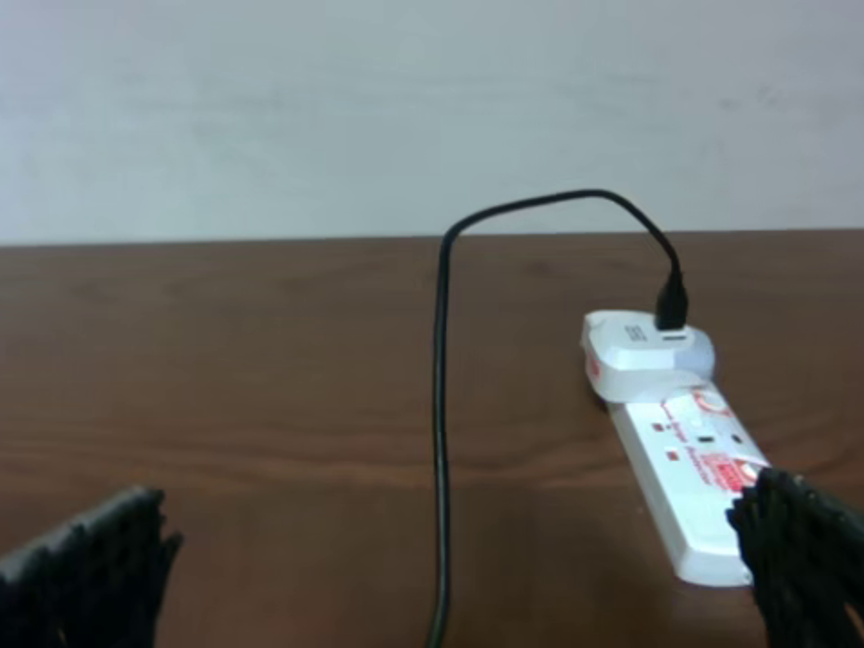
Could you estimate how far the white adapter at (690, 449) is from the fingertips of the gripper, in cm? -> Measured from the fingertips, the white adapter at (690, 449) is 24.9 centimetres away.
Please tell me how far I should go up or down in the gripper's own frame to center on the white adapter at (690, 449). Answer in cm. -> The up/down move of the end effector in its own frame that lines it up with the white adapter at (690, 449) is 11.5 centimetres down.
